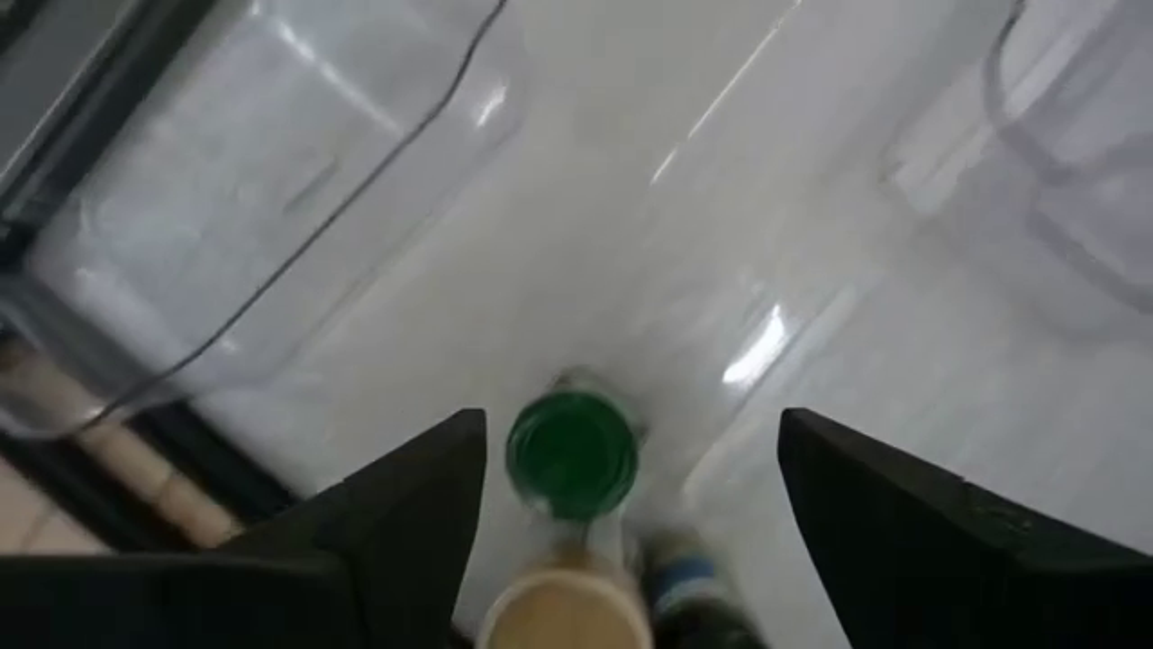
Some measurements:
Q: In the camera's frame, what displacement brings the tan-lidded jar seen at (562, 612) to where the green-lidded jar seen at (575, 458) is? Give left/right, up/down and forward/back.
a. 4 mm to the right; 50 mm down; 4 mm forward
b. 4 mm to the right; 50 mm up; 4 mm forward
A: b
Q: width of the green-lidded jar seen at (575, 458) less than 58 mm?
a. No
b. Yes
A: b
